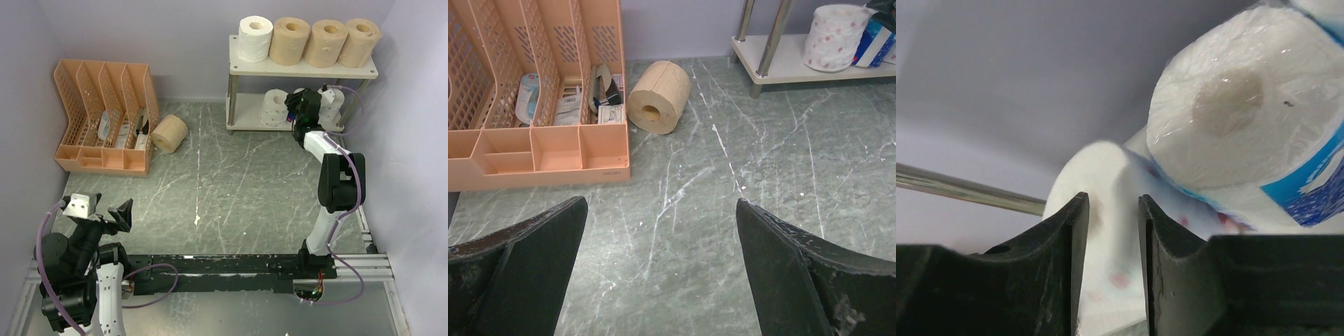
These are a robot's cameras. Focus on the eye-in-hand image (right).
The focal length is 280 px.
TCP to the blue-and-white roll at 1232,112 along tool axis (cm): 2.9
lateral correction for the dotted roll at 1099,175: left
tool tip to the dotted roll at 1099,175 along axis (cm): 3.1
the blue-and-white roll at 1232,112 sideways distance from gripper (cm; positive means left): -5.8
